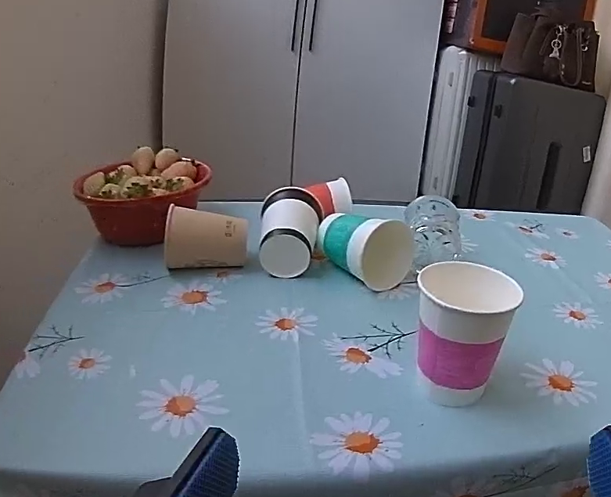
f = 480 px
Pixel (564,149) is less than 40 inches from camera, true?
No.
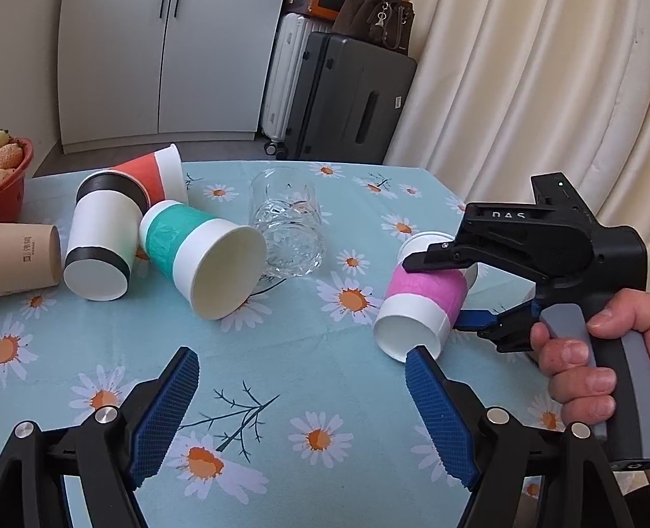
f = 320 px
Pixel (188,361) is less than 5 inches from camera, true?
Yes.
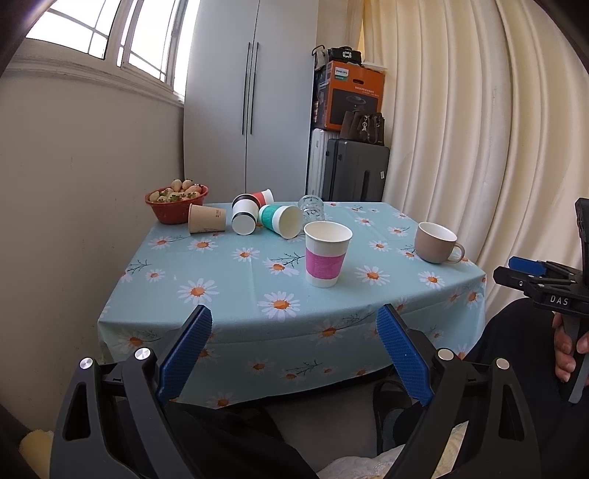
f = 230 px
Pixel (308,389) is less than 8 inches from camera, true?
No.
